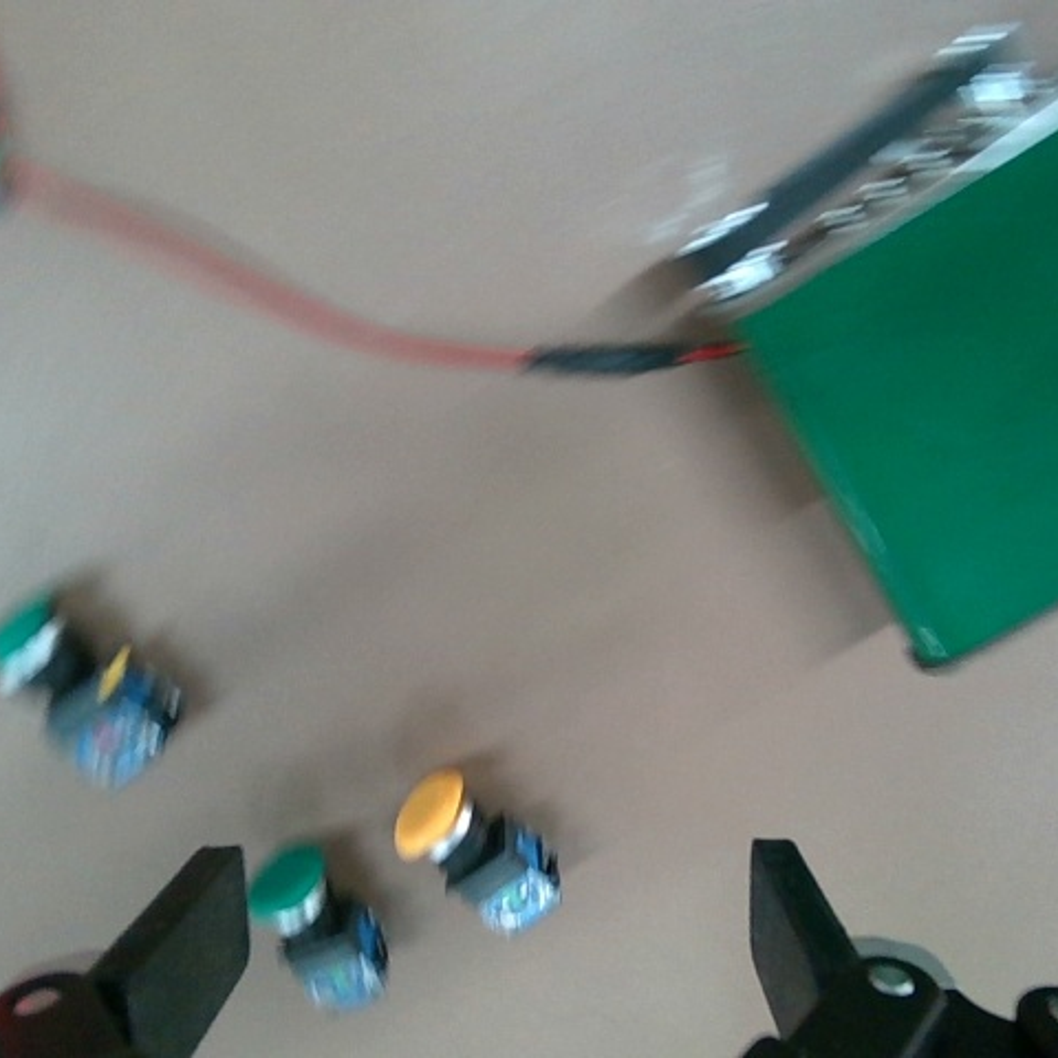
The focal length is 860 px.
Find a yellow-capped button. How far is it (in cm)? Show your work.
Location: (430, 810)
Endpoints: (411, 860), (447, 770)
Apparent span = √((447 − 411)² + (860 − 770)²) = 97 px
Real span ≈ 4.1 cm
Distance = focal length × real span / apparent span = 860 × 4.1 / 97 = 36.4 cm
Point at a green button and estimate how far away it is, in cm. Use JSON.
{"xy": [294, 871], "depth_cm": 39.0}
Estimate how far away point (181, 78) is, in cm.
28.8
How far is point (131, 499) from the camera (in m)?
0.34
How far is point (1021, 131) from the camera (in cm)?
24.6
